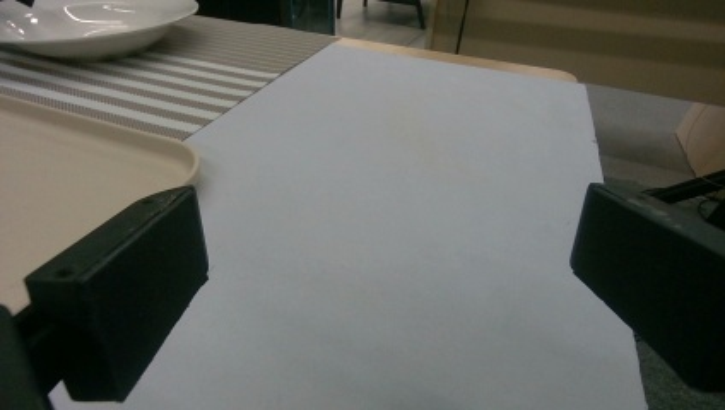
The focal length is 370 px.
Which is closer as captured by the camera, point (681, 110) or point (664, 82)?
point (664, 82)

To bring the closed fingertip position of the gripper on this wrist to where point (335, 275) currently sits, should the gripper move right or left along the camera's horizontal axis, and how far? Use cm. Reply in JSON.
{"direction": "left", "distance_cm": 2.1}

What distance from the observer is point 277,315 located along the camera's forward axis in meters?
0.153

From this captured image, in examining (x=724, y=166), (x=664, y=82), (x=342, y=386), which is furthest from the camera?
(x=724, y=166)

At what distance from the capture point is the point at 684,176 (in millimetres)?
1511

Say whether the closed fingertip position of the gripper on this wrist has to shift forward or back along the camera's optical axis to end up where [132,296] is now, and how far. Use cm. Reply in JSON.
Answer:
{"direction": "back", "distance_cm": 4.7}

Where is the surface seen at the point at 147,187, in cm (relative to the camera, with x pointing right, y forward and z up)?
(-12.3, 21.2, 1.0)

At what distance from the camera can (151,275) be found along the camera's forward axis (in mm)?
71

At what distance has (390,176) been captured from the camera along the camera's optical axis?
0.233 meters

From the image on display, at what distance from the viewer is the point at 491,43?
4.546ft

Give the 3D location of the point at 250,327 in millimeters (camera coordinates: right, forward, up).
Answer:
(-45, 149, -49)

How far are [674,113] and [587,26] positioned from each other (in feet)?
3.840

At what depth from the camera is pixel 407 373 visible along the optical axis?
13.5 cm

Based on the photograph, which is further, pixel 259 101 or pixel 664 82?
pixel 664 82

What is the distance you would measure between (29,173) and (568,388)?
11.73 inches

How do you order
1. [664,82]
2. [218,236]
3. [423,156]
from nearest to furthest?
[218,236], [423,156], [664,82]

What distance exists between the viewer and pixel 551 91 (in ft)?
1.146

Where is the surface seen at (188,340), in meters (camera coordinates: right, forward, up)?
(-0.067, 0.143, -0.053)

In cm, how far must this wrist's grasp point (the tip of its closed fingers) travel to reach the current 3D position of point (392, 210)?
9.6

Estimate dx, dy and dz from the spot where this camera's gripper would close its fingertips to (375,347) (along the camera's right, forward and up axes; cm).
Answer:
(-0.4, 3.0, -4.8)

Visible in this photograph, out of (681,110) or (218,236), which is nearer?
(218,236)

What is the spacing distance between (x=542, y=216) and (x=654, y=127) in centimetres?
218.6

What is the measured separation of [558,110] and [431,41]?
4.218 feet

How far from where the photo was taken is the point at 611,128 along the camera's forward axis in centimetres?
183.2

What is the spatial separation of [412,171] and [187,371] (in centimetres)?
16.4

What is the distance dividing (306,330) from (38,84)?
354mm

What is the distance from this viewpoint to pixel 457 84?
0.355 meters
